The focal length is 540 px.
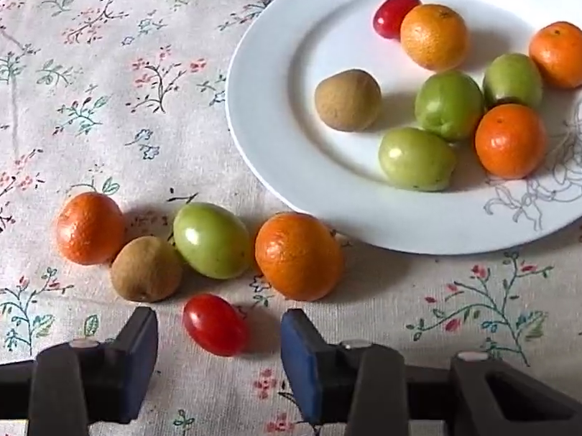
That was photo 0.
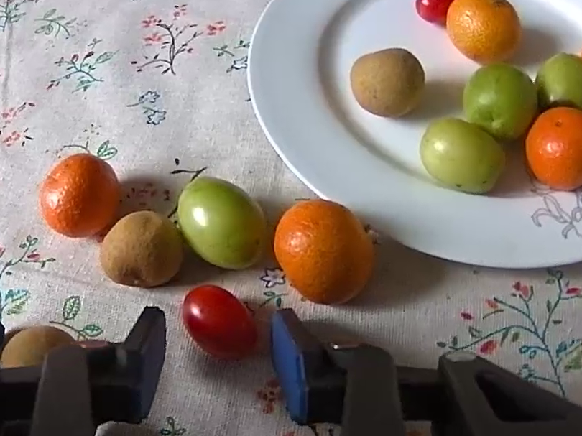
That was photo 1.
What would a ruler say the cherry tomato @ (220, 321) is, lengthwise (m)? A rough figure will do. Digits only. 0.03
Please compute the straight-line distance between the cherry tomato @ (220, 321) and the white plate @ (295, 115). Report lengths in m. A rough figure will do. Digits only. 0.09
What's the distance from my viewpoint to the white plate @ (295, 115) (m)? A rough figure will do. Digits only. 0.21
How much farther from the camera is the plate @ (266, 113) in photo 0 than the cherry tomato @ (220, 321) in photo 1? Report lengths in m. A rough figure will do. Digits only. 0.09
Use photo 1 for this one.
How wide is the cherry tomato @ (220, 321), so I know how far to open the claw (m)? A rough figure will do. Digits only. 0.02
